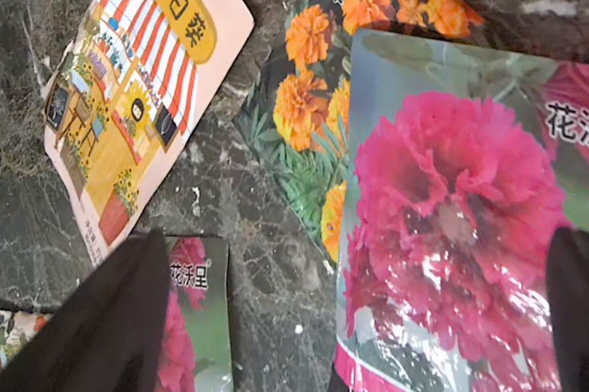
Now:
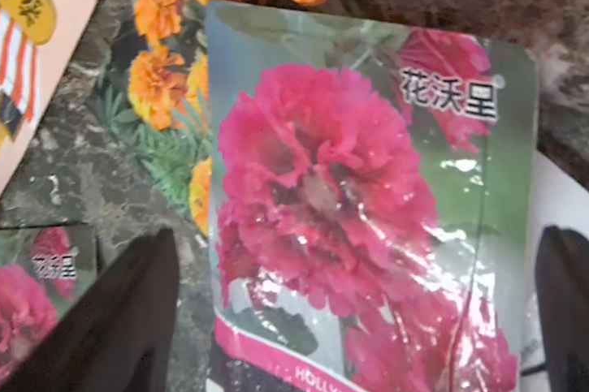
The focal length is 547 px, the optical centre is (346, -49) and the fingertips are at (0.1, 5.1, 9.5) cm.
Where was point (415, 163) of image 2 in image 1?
[559, 200]
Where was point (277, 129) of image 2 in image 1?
[416, 155]
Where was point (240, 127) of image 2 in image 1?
[379, 151]
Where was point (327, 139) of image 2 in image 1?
[466, 168]
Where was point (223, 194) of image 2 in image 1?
[355, 218]
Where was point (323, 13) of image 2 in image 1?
[468, 44]
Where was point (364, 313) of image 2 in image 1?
[495, 359]
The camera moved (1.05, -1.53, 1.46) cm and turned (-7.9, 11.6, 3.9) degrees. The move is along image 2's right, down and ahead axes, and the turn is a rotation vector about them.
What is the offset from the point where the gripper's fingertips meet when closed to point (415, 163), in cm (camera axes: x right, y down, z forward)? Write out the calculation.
Same point in image 1: (559, 200)
Lens distortion: small
Corrected for the turn = (559, 200) rotated by (7.9, -11.6, -3.9) degrees = (444, 93)
Disparity in y = 93 - 163 = -70 px
Pixels from centre = 93 - (-49) = 142 px
Depth = (focal length × move down - pixels from centre × move ahead) / disparity = (547 × (-1.53) - 142 × 1.46) / (-70) = (-836.91 - 207.32) / (-70) = -1044.23 / (-70) = 14.9 cm
Right of the camera ≈ 1.9 cm
Down from the camera ≈ 5.4 cm
From the fingertips = (right, down, depth) - fingertips = (1.9, 5.4, 14.9) - (0.1, 5.1, 9.5) = (1.8, 0.3, 5.4) cm
Would closing now pinch that exact spot? no
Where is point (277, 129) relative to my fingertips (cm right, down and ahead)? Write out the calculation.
Same point in image 1: (416, 155)
Lens distortion: small
Corrected for the turn = (416, 155) rotated by (7.9, -11.6, -3.9) degrees = (315, 70)
Disparity in y = 70 - 129 = -59 px
Pixels from centre = 70 - (-49) = 119 px
Depth = (focal length × move down - pixels from centre × move ahead) / disparity = (547 × (-1.53) - 119 × 1.46) / (-59) = (-836.91 - 173.74) / (-59) = -1010.65 / (-59) = 17.1 cm
Right of the camera ≈ -2.2 cm
Down from the camera ≈ 5.2 cm
From the fingertips = (right, down, depth) - fingertips = (-2.2, 5.2, 17.1) - (0.1, 5.1, 9.5) = (-2.3, 0.1, 7.6) cm
Would closing now pinch that exact spot? no
